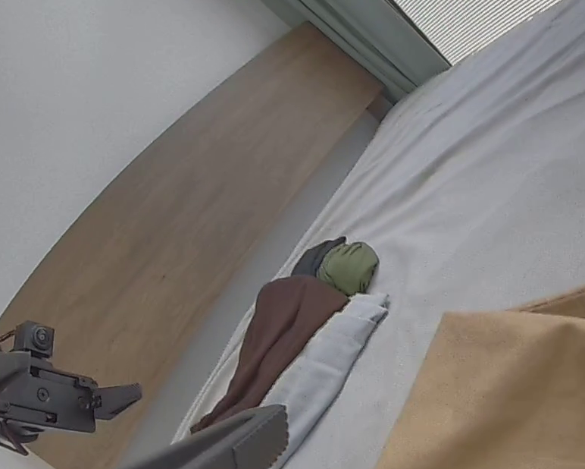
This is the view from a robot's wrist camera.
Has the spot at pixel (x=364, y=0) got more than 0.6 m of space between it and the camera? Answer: Yep
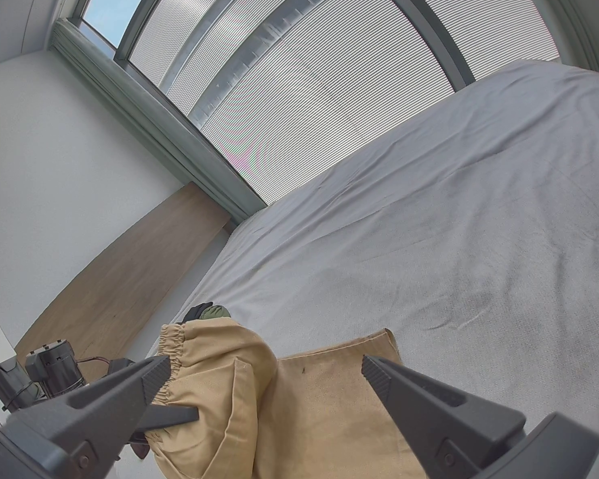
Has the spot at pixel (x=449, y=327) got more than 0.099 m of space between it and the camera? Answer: Yep
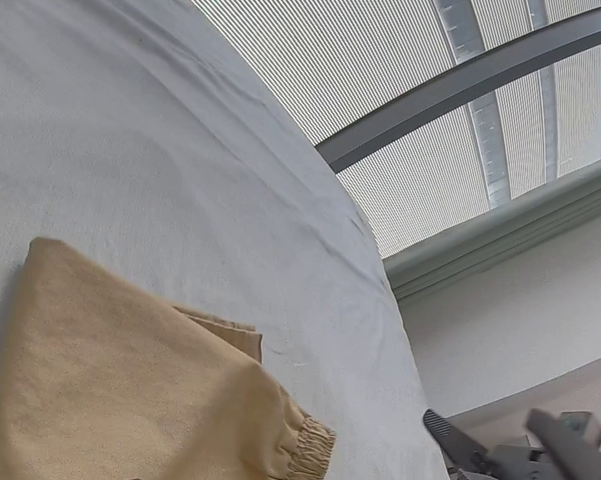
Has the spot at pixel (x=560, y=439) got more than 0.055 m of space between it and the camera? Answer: Yep
